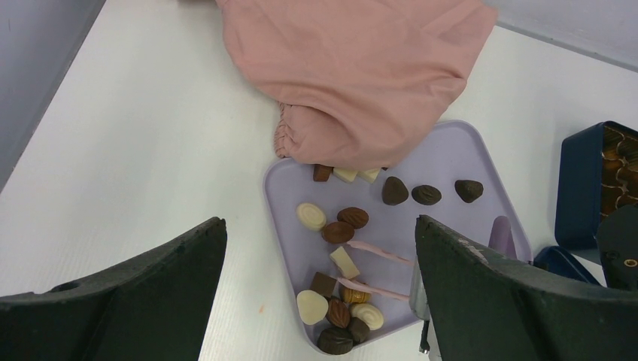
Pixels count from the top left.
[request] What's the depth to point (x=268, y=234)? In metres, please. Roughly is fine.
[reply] 0.36 m
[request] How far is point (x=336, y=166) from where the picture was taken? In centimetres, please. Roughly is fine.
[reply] 36 cm
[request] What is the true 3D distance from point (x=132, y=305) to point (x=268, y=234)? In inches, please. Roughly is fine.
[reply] 11 in
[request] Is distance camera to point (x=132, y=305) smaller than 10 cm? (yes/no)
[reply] yes
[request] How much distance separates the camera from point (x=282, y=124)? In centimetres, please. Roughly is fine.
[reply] 37 cm
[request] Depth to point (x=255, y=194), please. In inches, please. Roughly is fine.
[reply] 15 in
